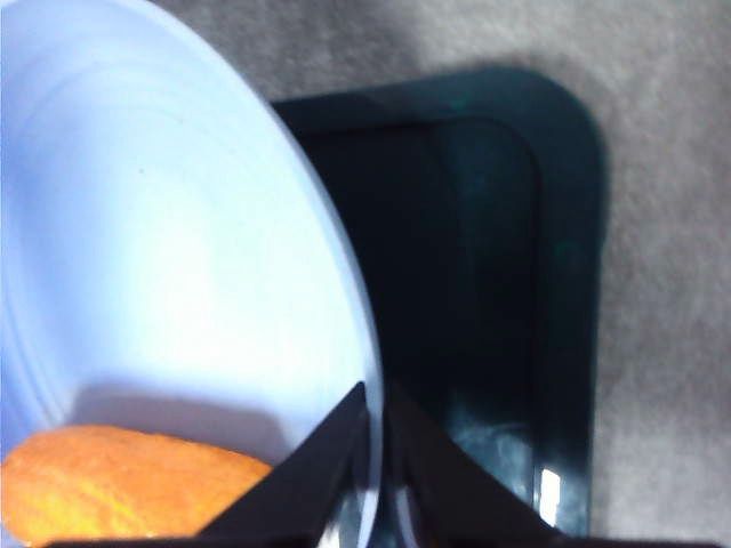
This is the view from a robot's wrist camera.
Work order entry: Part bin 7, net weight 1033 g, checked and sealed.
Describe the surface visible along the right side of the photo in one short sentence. It is a mottled gray surface that looks slightly rough.
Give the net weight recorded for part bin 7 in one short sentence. The net weight recorded for part bin 7 is 1033 g.
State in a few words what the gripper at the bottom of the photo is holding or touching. The rim of the pale dish
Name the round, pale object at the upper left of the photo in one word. Plate
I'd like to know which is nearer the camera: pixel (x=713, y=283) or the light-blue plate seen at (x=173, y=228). Pixel (x=713, y=283).
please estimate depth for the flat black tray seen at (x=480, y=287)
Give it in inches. 4.9 inches.
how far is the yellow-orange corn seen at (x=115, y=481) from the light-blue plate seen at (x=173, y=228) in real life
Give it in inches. 2.8 inches.
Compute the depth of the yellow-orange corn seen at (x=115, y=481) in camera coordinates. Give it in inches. 5.5 inches.
